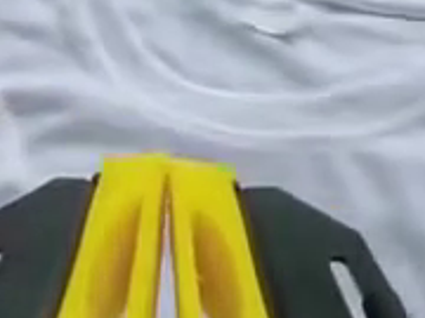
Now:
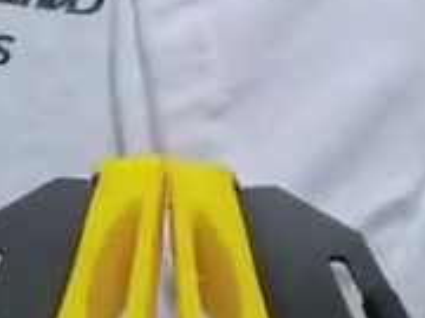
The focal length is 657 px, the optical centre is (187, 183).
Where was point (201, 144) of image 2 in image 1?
out of view
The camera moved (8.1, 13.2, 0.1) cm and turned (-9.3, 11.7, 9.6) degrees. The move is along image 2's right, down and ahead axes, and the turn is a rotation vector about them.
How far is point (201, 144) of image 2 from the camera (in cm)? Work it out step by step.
Same point in image 1: out of view, so can't triangulate
Depth ≈ 22.7 cm
